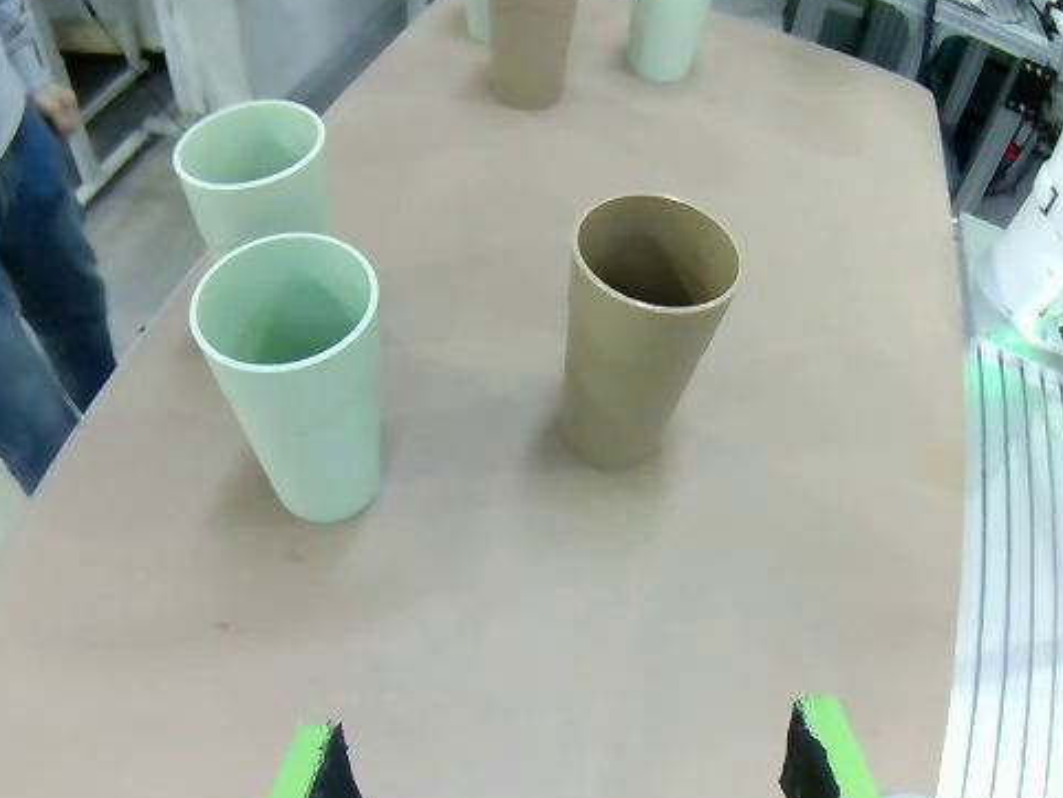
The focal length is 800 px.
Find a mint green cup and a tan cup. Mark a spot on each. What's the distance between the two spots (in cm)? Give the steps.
Mint green cup: at (287, 307), depth ≈ 40.6 cm
Tan cup: at (653, 281), depth ≈ 44.6 cm
Offset in the image plane ≈ 20.3 cm
Depth offset = 44.6 − 40.6 = 4.0 cm
Total distance = √(offset in the image plane² + depth offset²) = √(20.3² + 4.0²) = 20.7 cm
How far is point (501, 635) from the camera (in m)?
0.446
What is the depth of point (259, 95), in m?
2.171
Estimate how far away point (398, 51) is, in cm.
75.1
